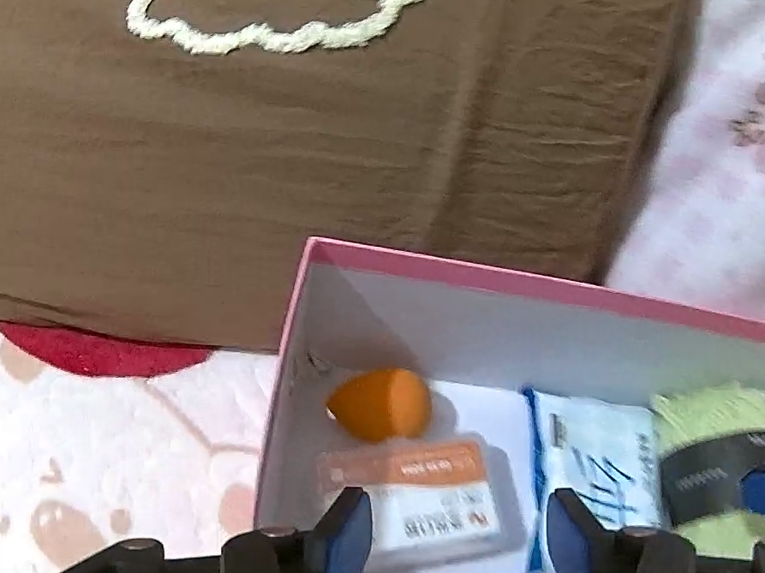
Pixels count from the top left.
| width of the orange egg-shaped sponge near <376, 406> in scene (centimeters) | 3.5 |
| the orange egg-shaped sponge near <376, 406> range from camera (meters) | 0.309 |
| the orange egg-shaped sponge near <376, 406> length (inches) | 2.0 |
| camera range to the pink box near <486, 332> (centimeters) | 31.3 |
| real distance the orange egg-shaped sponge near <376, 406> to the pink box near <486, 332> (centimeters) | 6.4 |
